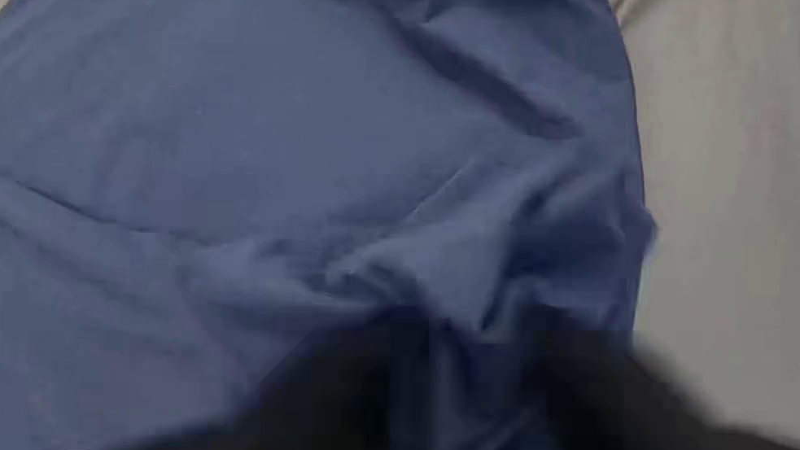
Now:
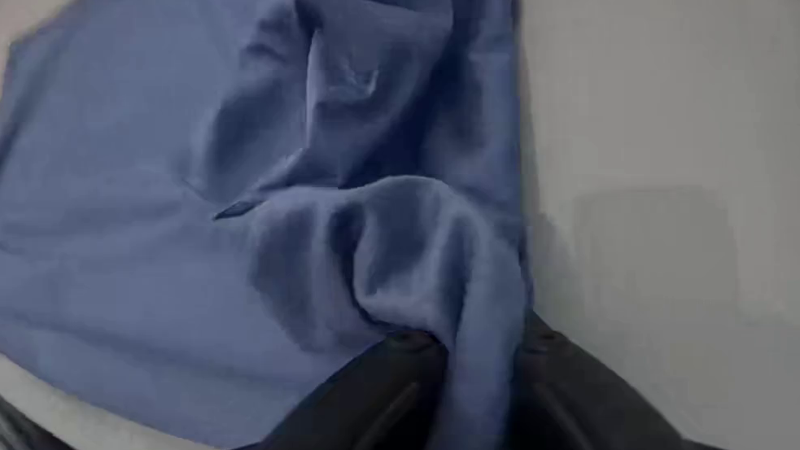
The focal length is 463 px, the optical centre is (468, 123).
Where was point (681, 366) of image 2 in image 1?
out of view
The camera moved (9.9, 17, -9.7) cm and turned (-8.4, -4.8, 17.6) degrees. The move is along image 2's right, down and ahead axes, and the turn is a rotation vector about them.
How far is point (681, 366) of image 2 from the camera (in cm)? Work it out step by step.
Same point in image 1: out of view, so can't triangulate
Depth ≈ 12.7 cm
